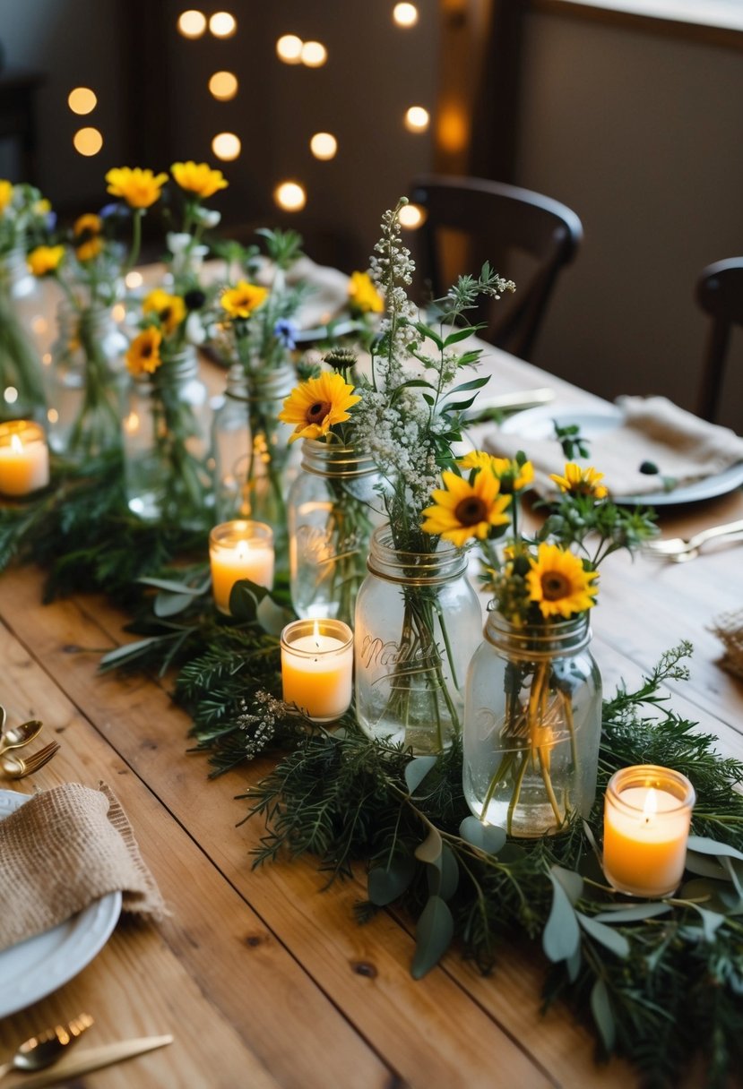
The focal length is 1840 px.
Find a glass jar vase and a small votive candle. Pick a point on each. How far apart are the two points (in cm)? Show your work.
Glass jar vase: at (413, 643), depth ≈ 136.8 cm
Small votive candle: at (646, 830), depth ≈ 121.5 cm
Offset in the image plane ≈ 19.0 cm
Depth offset = 136.8 - 121.5 = 15.3 cm
Straight-line distance = sqrt(offset in the image plane^2 + depth offset^2) = sqrt(19.0^2 + 15.3^2) = 24.4 cm
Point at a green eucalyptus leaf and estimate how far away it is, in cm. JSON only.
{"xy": [431, 936], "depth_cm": 122.3}
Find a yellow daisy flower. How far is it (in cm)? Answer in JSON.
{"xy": [465, 508], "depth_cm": 120.9}
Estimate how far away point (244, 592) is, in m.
1.580
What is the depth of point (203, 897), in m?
1.285
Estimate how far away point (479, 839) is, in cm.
127.4
